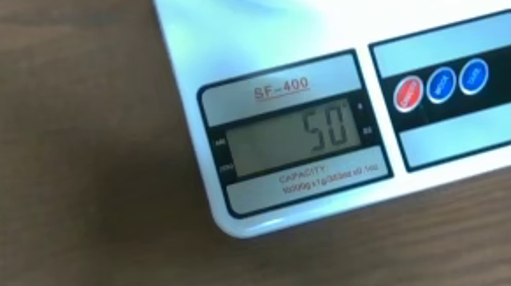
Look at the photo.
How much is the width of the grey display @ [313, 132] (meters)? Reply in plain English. From the image, the width of the grey display @ [313, 132] is estimated at 0.020 meters.
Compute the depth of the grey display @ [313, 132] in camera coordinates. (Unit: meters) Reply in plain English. Measured from the camera, the grey display @ [313, 132] is 0.227 meters away.
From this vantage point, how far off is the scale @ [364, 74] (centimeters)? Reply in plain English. In this image, the depth of the scale @ [364, 74] is roughly 23.1 centimeters.
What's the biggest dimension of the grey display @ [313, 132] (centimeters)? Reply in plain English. The real-world length of the grey display @ [313, 132] comes to approximately 5.0 centimeters.
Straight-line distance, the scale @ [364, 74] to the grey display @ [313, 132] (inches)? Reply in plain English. distance from the scale @ [364, 74] to the grey display @ [313, 132] is roughly 1.3 inches
